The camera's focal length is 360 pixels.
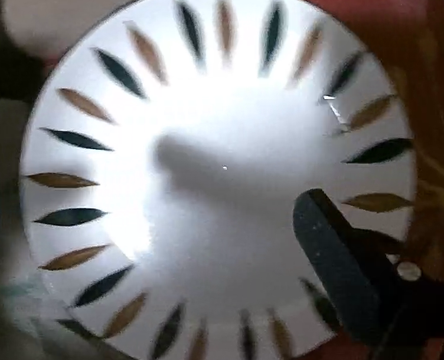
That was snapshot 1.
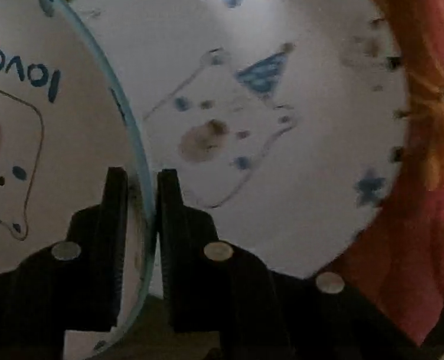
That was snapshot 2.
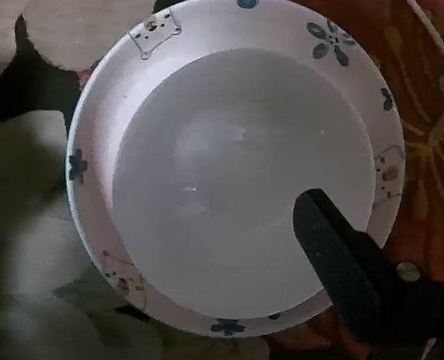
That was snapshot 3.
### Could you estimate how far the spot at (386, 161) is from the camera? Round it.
20 cm

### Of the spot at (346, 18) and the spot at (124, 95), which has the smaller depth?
the spot at (124, 95)

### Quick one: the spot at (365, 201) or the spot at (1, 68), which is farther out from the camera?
the spot at (1, 68)

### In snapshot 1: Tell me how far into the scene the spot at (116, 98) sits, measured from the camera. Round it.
19 cm

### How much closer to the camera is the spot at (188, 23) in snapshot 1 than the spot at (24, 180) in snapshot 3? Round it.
6 cm

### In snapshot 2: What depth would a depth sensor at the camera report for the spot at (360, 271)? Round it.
23 cm

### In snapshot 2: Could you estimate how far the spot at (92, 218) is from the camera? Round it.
9 cm

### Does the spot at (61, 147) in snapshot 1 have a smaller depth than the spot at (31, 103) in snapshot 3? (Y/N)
Y

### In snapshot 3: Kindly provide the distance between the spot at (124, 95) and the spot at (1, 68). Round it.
12 cm

